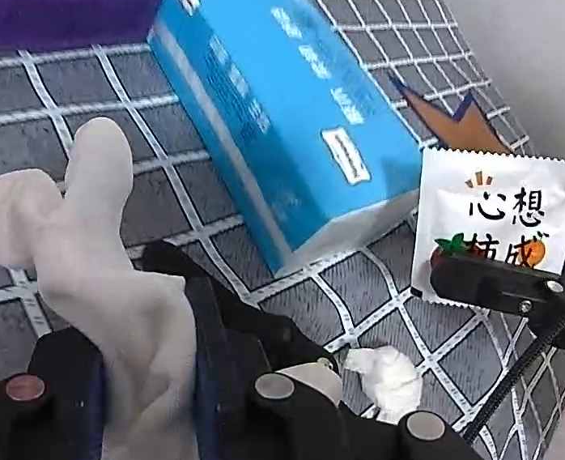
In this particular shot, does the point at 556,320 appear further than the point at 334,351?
No

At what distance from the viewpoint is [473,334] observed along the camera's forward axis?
0.275 meters

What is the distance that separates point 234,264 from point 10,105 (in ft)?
0.417

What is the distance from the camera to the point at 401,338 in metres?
0.258

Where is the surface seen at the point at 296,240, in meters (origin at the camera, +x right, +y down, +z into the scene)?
(0.006, 0.005, 0.209)

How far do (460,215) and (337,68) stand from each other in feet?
0.347

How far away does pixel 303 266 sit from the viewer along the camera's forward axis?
238 millimetres

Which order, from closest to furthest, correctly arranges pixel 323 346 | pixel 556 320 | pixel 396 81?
pixel 556 320 < pixel 323 346 < pixel 396 81

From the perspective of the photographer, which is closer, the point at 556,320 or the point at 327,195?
the point at 556,320

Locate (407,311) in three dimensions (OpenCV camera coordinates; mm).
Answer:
(70, 45, 268)

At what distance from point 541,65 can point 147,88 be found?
0.549 m

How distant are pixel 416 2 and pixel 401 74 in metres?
0.145

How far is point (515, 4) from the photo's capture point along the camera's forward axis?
1.849ft

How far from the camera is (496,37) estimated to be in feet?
1.969

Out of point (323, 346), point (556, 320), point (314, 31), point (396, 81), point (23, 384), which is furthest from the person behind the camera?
point (396, 81)

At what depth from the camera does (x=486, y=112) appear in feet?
1.510

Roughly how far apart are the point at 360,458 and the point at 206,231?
6.45 inches

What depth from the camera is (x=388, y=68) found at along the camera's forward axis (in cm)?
40.1

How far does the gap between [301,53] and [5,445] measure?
0.707 feet

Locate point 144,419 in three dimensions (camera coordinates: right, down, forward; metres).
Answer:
(-0.025, 0.038, 0.091)

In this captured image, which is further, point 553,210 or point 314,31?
point 314,31

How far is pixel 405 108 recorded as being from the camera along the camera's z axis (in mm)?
383

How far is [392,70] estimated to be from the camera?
1.322ft
